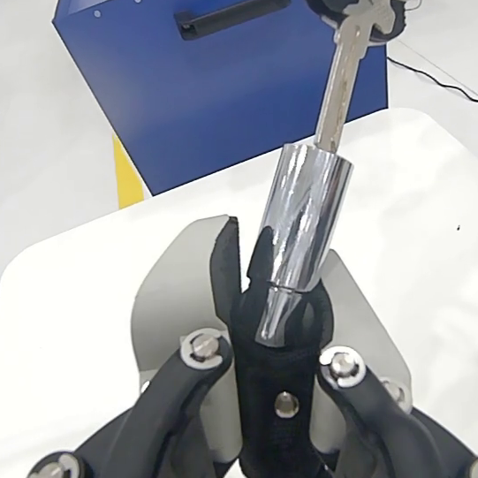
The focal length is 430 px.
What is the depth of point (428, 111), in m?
1.587
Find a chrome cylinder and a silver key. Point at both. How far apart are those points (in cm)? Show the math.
Chrome cylinder: pixel (298, 226), depth: about 11.3 cm
Silver key: pixel (344, 80), depth: about 11.4 cm
Gap across the image: about 4.2 cm
Depth gap = 11.4 - 11.3 = 0.1 cm
Straight-line distance = sqrt(gap across the image^2 + depth gap^2) = sqrt(4.2^2 + 0.1^2) = 4.2 cm
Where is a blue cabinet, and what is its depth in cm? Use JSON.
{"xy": [212, 6], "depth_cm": 50.4}
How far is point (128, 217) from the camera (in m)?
0.557
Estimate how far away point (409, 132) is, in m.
0.546
